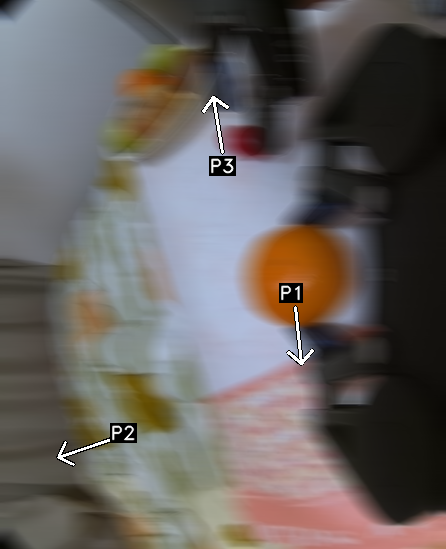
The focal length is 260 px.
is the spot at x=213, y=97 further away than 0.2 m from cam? Yes
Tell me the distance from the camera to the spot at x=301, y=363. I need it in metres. About 0.162 m
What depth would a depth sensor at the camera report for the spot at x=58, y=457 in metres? About 0.675 m
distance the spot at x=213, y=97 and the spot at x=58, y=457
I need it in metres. About 1.322 m
